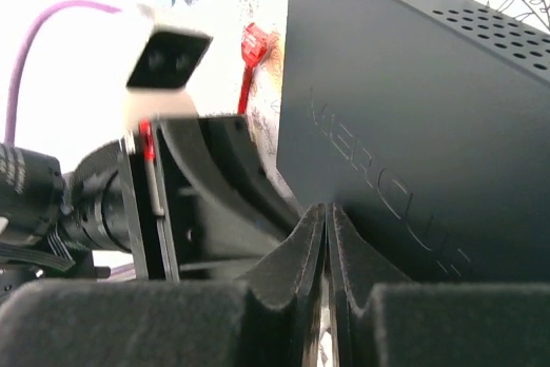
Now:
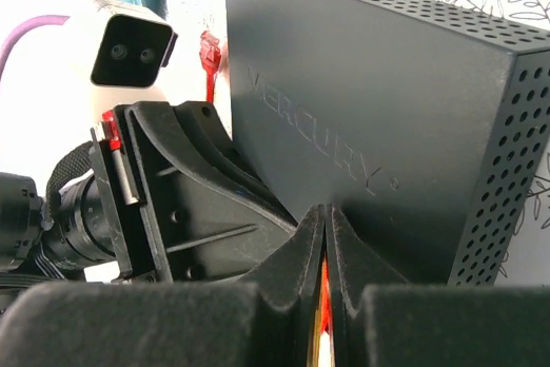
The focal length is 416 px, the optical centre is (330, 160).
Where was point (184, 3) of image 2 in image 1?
out of view
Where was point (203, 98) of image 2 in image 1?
[237, 83]
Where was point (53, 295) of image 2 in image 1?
on the gripper
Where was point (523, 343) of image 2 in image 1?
on the gripper
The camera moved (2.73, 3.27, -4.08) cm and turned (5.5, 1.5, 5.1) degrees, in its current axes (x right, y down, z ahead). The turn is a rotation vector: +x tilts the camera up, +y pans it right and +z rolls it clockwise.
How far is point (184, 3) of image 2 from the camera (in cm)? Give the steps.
In image 1: out of view, so can't triangulate
Depth by eye ≈ 35.0 cm
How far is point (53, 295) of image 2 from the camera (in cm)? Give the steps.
In image 1: it moves with the camera, so can't triangulate
Depth by eye ≈ 3.4 cm
